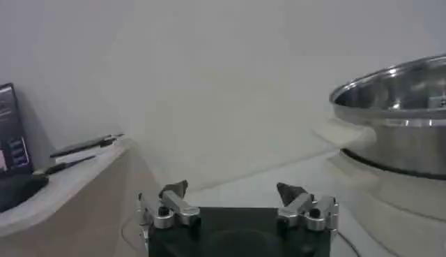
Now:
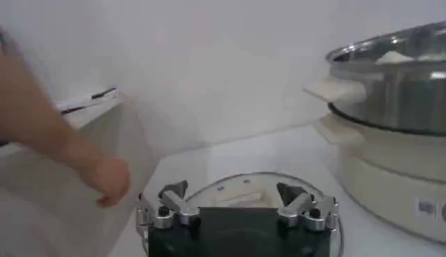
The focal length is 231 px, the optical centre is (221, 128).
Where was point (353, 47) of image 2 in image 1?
[354, 84]
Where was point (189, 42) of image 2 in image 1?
[192, 86]
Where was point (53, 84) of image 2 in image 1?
[61, 135]
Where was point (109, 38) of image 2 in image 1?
[115, 87]
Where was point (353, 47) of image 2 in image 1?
[354, 83]
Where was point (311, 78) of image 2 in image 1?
[314, 110]
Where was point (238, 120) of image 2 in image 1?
[246, 156]
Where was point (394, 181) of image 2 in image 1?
[421, 225]
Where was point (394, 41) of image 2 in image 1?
[393, 75]
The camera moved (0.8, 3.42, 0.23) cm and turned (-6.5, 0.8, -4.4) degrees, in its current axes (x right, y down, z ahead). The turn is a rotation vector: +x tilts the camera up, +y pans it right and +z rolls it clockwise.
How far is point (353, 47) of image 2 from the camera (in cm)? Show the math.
Same point in image 1: (354, 84)
Lens distortion: small
Corrected for the turn = (354, 84) rotated by (6.5, -0.8, 4.4) degrees = (357, 67)
Shift in y = 67 - 47 = 20 px
Pixels from centre = 67 - 128 = -61 px
Depth = (focal length * move down - pixels from centre * move ahead) / shift = (231 * 3.42 - (-61) * 0.23) / 20 = (790.02 - (-14.03)) / 20 = 804.05 / 20 = 40.2 cm
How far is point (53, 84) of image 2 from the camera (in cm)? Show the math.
Same point in image 1: (61, 135)
Lens distortion: small
Corrected for the turn = (61, 135) rotated by (6.5, -0.8, 4.4) degrees = (56, 96)
Shift in y = 96 - 84 = 12 px
Pixels from centre = 96 - 128 = -32 px
Depth = (focal length * move down - pixels from centre * move ahead) / shift = (231 * 3.42 - (-32) * 0.23) / 12 = (790.02 - (-7.36)) / 12 = 797.38 / 12 = 66.4 cm
